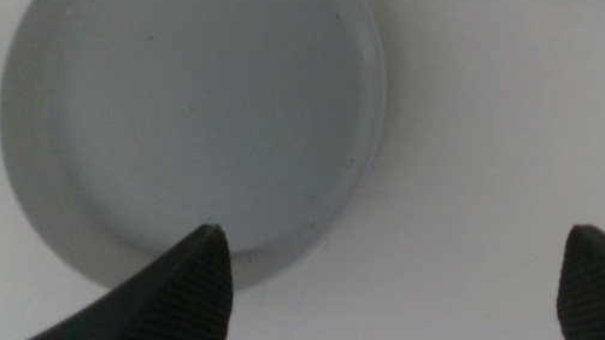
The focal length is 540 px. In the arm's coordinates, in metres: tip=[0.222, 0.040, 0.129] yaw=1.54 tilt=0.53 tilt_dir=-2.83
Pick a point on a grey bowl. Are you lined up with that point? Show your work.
Grey bowl: at (195, 88)
Spot straight below the gripper: (436, 234)
Offset right in the picture ≈ -0.115 m
Offset up in the picture ≈ 0.067 m
Picture right, in the arm's axes = (cos(yaw), sin(yaw)) = (cos(1.54), sin(1.54)) = (0.031, 1.000)
Picture up, in the arm's axes = (-sin(yaw), cos(yaw)) = (-1.000, 0.031)
Move = offset right · picture right + offset up · picture up = -0.115 · (0.031, 1.000) + 0.067 · (-1.000, 0.031) = (-0.071, -0.113) m
Target = tip + move = (0.222, 0.040) + (-0.071, -0.113) = (0.151, -0.073) m
Length of the move = √((-0.071)² + (-0.113)²) = 0.133 m
Lined up (within 0.02 m)? 0.133 ≥ 0.02, so no
